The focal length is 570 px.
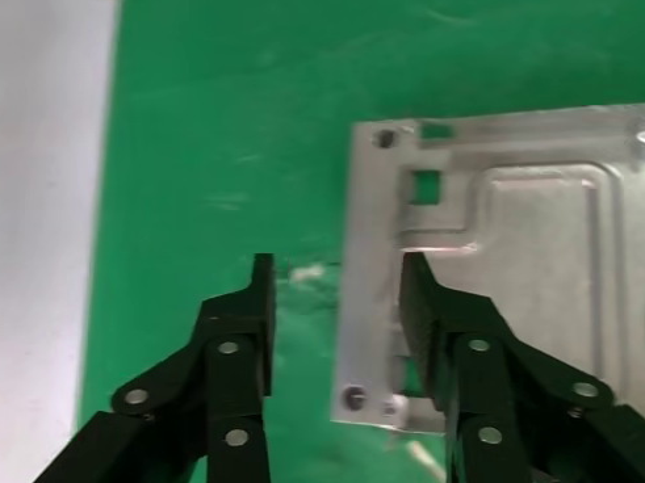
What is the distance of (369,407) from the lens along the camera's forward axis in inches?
7.73

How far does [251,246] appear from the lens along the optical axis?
9.52 inches

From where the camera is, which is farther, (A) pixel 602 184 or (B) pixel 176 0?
(B) pixel 176 0

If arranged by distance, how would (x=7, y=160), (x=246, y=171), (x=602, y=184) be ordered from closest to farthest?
(x=602, y=184) < (x=246, y=171) < (x=7, y=160)

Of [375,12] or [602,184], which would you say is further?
[375,12]

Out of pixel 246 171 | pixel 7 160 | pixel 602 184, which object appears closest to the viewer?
pixel 602 184

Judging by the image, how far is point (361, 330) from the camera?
0.205 m

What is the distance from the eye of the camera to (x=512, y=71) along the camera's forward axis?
0.231 meters

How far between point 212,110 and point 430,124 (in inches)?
4.17

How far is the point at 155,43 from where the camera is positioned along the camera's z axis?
0.294 m

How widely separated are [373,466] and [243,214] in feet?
0.378

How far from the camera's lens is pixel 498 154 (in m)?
0.212

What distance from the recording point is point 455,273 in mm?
208

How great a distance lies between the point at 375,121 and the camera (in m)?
0.224

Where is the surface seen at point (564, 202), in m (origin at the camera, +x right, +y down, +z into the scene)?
(0.085, -0.013, 0.205)

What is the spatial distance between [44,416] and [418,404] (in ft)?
0.952

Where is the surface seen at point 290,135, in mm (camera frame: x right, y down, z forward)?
(-14, -46, 253)

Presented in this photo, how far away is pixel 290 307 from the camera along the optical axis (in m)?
0.229

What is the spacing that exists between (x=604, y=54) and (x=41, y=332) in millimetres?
375

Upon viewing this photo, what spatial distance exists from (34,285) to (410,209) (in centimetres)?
31.2

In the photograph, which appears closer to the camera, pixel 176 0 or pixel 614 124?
pixel 614 124

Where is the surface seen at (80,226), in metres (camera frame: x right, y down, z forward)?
(-0.176, -0.011, 0.409)

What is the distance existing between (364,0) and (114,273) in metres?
0.169
